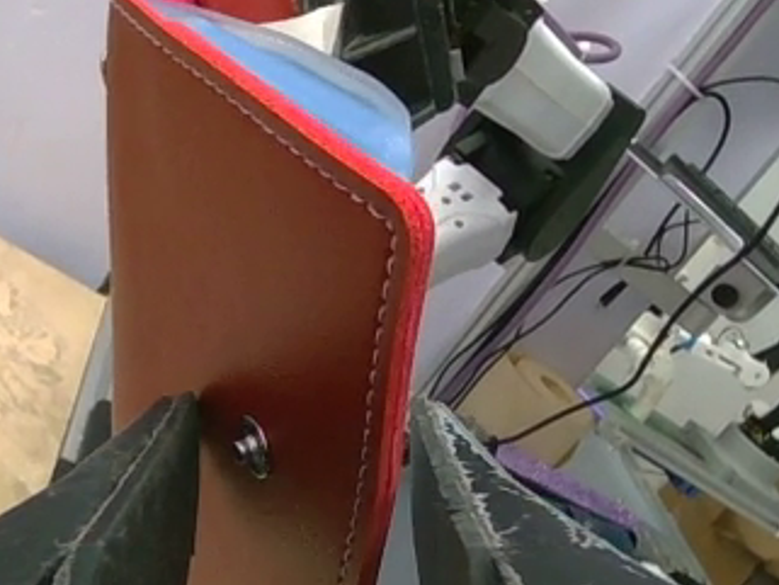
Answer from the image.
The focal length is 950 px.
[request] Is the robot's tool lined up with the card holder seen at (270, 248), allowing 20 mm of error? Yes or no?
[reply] no
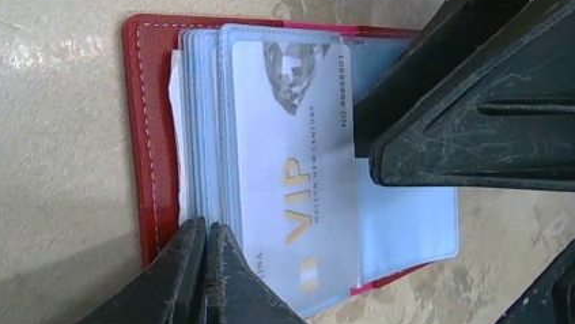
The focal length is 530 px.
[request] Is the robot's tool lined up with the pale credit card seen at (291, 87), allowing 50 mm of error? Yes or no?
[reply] yes
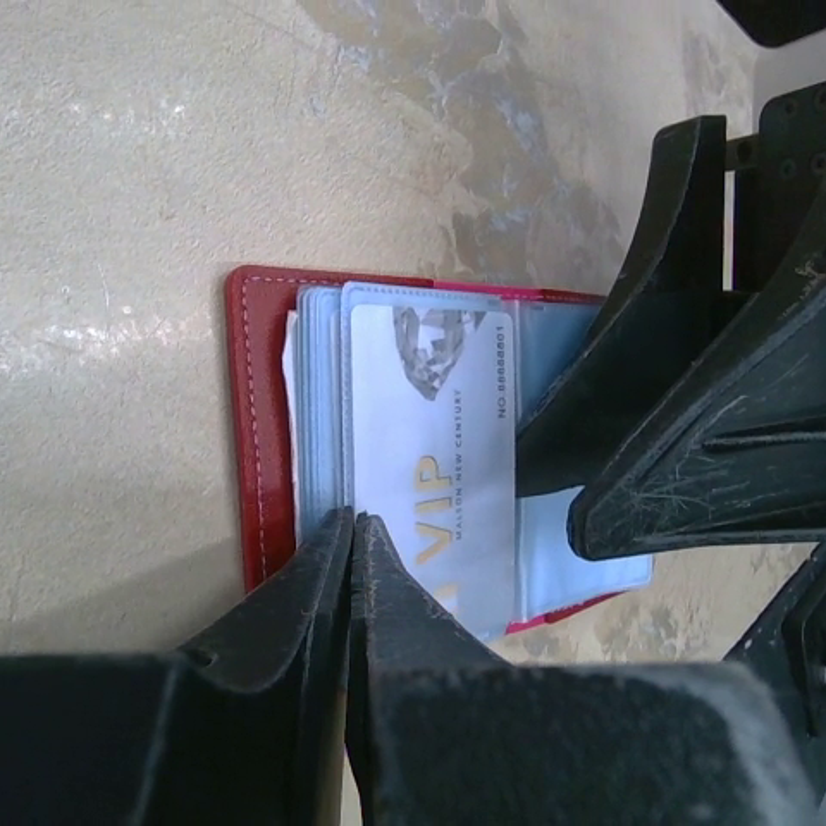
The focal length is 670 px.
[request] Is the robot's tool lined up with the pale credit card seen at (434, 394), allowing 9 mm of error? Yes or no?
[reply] no
